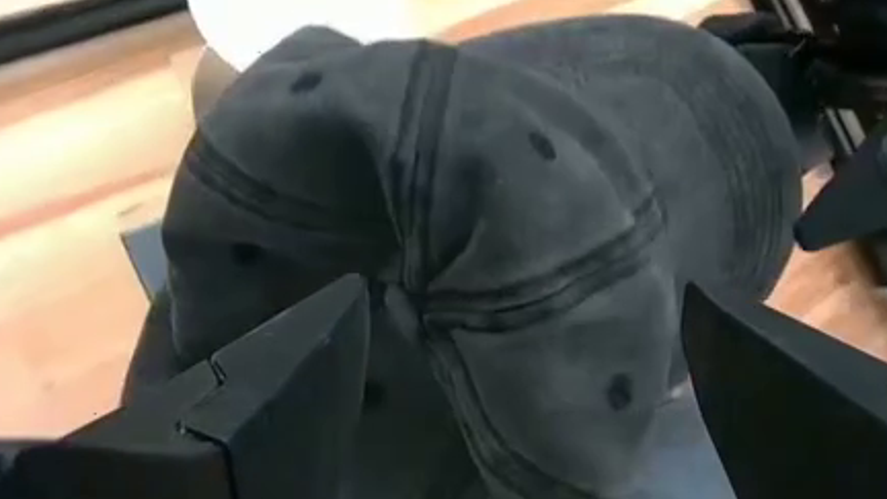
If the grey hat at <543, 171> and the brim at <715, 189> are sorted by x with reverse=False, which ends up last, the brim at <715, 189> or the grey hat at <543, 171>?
the brim
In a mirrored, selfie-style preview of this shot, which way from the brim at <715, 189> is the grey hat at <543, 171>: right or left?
right
